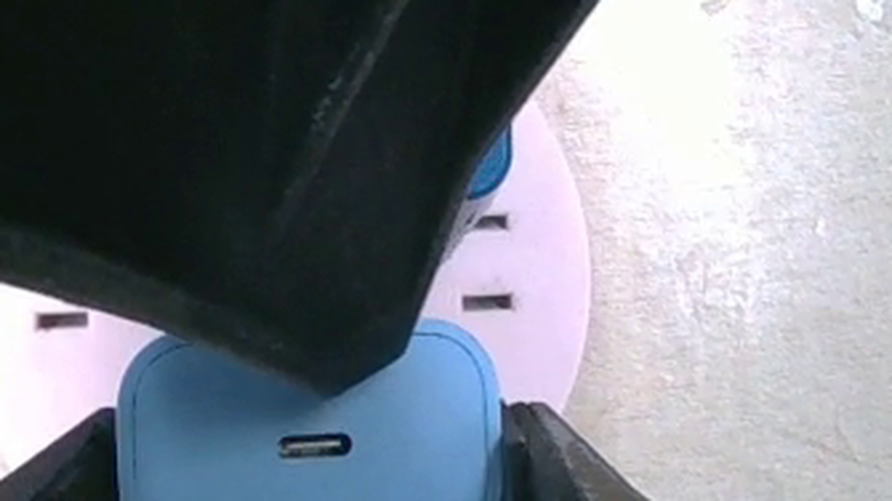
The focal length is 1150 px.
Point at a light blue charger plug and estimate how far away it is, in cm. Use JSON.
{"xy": [286, 483], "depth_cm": 12.5}
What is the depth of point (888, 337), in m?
0.212
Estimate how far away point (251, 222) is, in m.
0.087
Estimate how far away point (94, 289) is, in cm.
7.5
